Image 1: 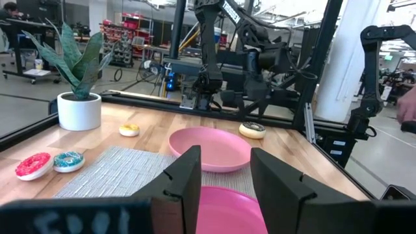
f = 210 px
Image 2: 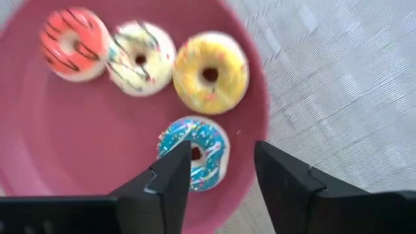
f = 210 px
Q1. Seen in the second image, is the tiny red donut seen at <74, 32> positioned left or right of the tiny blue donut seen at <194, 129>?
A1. left

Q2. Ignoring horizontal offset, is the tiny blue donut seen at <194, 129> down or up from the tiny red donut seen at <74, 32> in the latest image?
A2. down

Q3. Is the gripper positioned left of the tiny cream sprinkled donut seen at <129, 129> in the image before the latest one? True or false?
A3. false

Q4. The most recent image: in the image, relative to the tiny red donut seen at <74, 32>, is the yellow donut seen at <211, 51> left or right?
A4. right

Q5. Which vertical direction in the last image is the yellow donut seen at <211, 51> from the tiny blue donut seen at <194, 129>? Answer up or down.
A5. up

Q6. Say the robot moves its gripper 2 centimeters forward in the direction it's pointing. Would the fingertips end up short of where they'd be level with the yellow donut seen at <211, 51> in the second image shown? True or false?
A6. true

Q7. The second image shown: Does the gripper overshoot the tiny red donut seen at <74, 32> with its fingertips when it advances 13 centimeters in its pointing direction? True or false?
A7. true

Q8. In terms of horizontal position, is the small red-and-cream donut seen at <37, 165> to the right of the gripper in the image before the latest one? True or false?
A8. false

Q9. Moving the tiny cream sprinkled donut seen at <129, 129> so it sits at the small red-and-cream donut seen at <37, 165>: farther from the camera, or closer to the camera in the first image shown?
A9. closer

